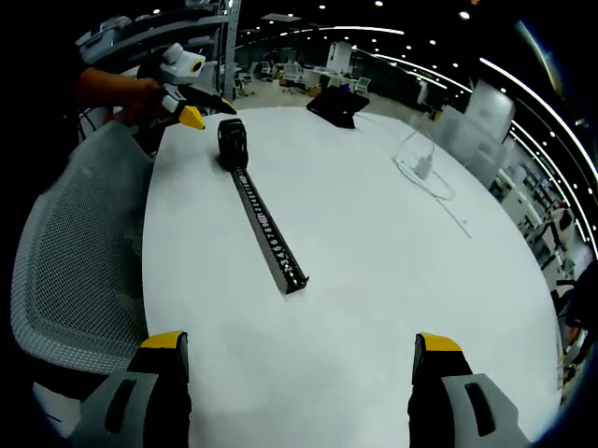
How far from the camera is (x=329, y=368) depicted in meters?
0.163

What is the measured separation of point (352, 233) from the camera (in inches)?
10.63

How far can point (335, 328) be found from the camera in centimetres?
18.9

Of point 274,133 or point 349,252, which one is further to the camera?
point 274,133

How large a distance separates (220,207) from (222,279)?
11.6cm

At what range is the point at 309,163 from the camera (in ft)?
1.191

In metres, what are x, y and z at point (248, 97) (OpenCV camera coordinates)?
(-1.007, -2.602, 2.967)

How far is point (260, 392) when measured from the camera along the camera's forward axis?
14.0cm

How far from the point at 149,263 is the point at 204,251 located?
8.1 cm

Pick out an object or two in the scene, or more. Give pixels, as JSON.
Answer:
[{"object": "grey mesh chair", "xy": [65, 253]}]

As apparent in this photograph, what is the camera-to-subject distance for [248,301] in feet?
0.640

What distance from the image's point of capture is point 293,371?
15.8cm

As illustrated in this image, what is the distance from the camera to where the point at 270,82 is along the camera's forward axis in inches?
147.72

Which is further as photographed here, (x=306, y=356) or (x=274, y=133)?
(x=274, y=133)

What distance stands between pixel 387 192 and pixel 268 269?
0.860 ft

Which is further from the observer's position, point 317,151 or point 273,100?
point 273,100

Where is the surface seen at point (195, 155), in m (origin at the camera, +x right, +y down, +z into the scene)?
(-0.223, -0.169, 0.350)

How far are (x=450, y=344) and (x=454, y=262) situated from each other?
259 millimetres
